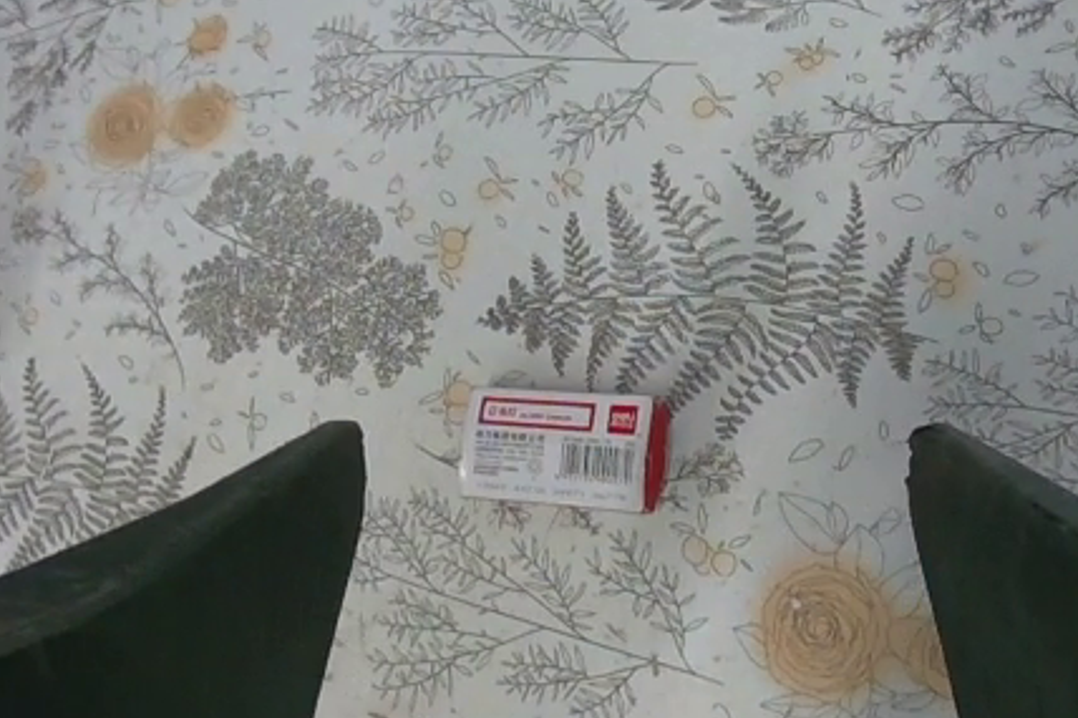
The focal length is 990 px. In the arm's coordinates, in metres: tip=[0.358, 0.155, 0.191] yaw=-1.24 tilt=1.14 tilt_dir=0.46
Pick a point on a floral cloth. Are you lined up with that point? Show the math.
Floral cloth: at (834, 86)
Going straight down, the gripper lands at: (794, 517)
Gap right in the image ≈ 0.021 m
Gap up in the image ≈ 0.151 m
Image right, in the arm's axes = (cos(yaw), sin(yaw)) = (cos(-1.24), sin(-1.24)) = (0.325, -0.946)
Image up, in the arm's axes = (-sin(yaw), cos(yaw)) = (0.946, 0.325)
Move = gap right × image right + gap up × image up = 0.021 × (0.325, -0.946) + 0.151 × (0.946, 0.325) = (0.150, 0.029) m
Target = tip + move = (0.358, 0.155) + (0.150, 0.029) = (0.508, 0.184) m
Length of the move = √(0.150² + 0.029²) = 0.153 m
Lined up (within 0.02 m)? 0.153 ≥ 0.02, so no
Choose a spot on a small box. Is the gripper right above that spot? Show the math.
Small box: at (537, 447)
Going straight down, the gripper lands at: (794, 517)
Gap right in the image ≈ -0.084 m
Gap up in the image ≈ 0.024 m
Image right, in the arm's axes = (cos(yaw), sin(yaw)) = (cos(-1.24), sin(-1.24)) = (0.325, -0.946)
Image up, in the arm's axes = (-sin(yaw), cos(yaw)) = (0.946, 0.325)
Move = gap right × image right + gap up × image up = -0.084 × (0.325, -0.946) + 0.024 × (0.946, 0.325) = (-0.005, 0.087) m
Target = tip + move = (0.358, 0.155) + (-0.005, 0.087) = (0.353, 0.242) m
Length of the move = √((-0.005)² + 0.087²) = 0.087 m
Lined up (within 0.02 m)? 0.087 ≥ 0.02, so no
